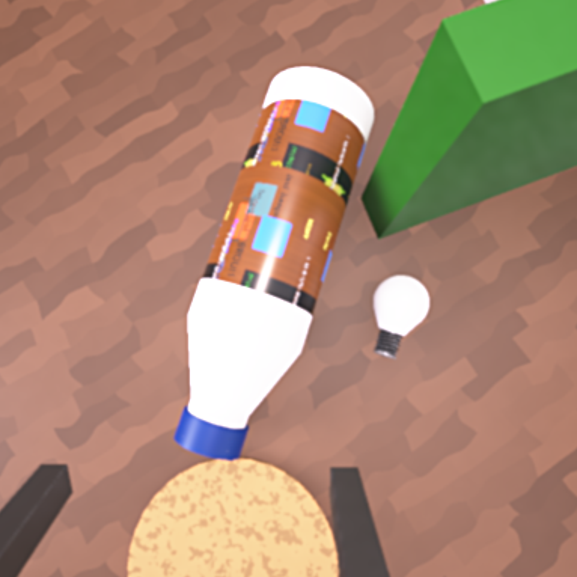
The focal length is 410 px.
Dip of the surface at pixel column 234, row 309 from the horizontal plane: 9°
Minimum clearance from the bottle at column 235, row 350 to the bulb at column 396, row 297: 1.1 inches
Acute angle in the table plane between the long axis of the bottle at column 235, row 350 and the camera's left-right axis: 72°
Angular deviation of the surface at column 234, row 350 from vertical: 68°
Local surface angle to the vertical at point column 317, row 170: 68°
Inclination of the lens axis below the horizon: 81°
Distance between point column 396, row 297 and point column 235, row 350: 3.1 inches
